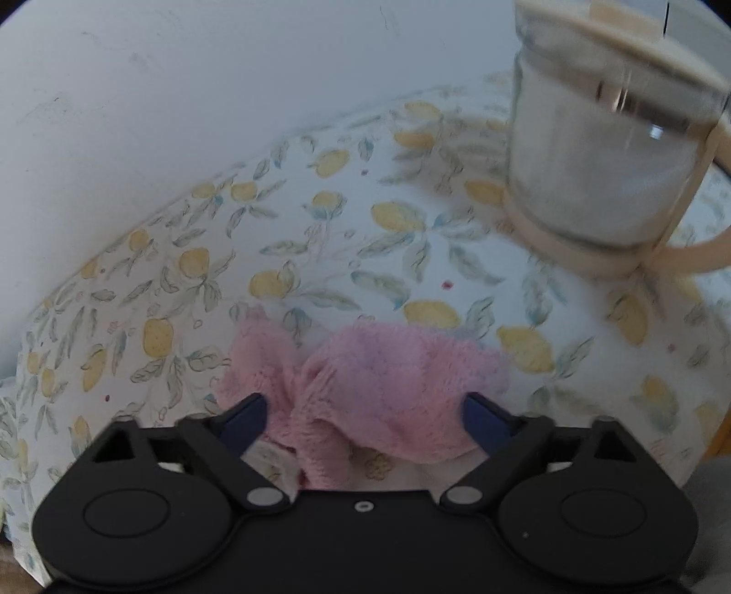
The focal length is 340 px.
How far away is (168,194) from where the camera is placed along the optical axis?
0.323 m

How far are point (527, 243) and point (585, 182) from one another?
0.065m

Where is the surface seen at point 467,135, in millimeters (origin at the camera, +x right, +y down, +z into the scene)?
(103, -179, 302)

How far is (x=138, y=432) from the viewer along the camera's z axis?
75 millimetres

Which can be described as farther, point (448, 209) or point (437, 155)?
point (437, 155)

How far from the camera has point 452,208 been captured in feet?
0.827

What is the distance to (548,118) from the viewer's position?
175 millimetres

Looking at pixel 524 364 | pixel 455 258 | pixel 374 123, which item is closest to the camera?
pixel 524 364

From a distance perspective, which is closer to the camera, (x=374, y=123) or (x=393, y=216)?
(x=393, y=216)

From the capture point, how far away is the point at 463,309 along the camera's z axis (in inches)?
8.24

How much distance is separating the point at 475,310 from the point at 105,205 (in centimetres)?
42.8

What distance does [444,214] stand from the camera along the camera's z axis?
9.83 inches

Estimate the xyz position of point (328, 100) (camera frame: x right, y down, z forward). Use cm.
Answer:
(-4.6, -26.8, 37.0)

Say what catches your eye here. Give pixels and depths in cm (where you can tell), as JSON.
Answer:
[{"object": "tablecloth", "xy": [183, 283], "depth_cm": 24.9}, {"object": "jug", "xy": [603, 174], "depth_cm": 17.2}, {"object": "pink cloth", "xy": [366, 379]}]

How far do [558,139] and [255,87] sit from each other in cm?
32.1

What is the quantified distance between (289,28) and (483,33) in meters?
0.289

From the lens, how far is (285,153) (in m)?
0.321

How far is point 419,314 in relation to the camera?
0.211m
